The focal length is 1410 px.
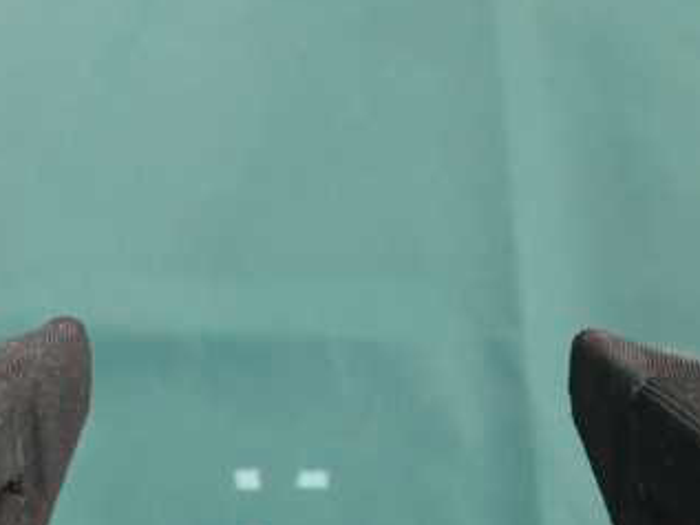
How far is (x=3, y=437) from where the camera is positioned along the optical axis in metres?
0.130

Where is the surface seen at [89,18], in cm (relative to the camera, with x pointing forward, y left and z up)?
(55.6, 10.3, 9.6)

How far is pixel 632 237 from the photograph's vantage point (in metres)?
0.509

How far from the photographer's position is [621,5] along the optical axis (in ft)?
1.892

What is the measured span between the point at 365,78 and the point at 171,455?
17.7cm

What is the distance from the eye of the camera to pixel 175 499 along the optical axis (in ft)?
1.437

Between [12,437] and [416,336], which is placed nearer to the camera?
[12,437]

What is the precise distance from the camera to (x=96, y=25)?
55.4cm

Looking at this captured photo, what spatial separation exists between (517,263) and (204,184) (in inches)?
4.60

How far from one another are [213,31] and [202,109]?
40 mm

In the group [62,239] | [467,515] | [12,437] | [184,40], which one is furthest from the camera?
[184,40]

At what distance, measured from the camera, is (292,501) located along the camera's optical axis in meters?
0.440

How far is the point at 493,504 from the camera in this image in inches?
17.44

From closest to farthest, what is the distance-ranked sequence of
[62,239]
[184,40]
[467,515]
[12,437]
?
[12,437]
[467,515]
[62,239]
[184,40]

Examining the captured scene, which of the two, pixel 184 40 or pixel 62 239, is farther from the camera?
pixel 184 40

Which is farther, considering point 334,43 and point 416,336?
point 334,43

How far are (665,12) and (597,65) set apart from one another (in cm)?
4.4

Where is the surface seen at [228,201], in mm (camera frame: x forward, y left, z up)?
(507, 44, 22)

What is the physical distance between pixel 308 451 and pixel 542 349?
89 mm

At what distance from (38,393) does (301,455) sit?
31.2 centimetres

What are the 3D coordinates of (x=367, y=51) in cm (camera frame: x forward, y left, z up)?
(55.4, -0.7, 8.3)

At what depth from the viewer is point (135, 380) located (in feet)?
1.516

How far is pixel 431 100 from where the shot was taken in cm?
54.1
